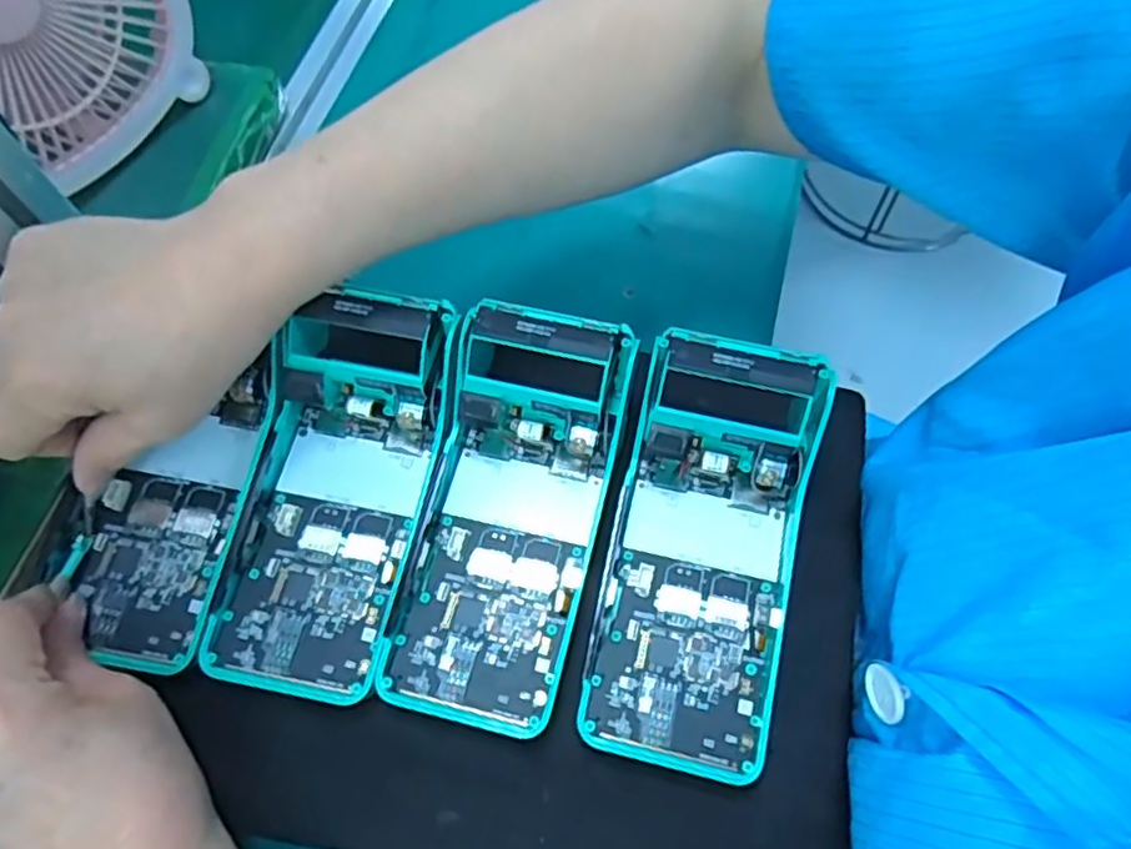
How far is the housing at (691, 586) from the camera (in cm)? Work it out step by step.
Endpoints: (745, 341), (664, 768)
True size ≈ 17.8 cm
Apparent size = √((745 - 664)² + (768 - 341)²) = 435 px
Focal length ≈ 760 px
Depth = focal length × true size / apparent size = 760 × 17.8 / 435 = 31.1 cm
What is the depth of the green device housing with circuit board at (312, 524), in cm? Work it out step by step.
Endpoints: (386, 295), (283, 693)
True size ≈ 17.5 cm
Apparent size = √((386 - 283)² + (693 - 295)²) = 411 px
Depth = focal length × true size / apparent size = 760 × 17.5 / 411 = 32.4 cm
